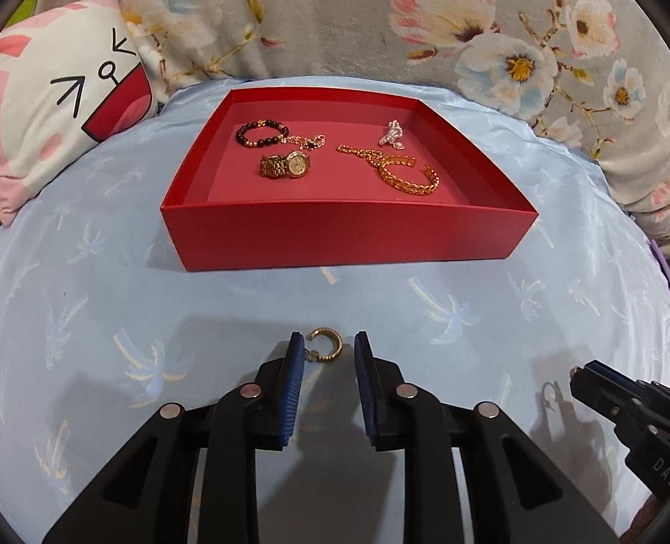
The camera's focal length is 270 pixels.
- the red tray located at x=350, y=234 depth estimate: 14.3 cm
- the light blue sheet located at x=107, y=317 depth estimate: 11.6 cm
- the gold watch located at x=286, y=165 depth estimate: 20.8 cm
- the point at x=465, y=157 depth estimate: 22.8 cm
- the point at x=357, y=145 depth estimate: 27.3 cm
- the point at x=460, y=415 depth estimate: 7.1 cm
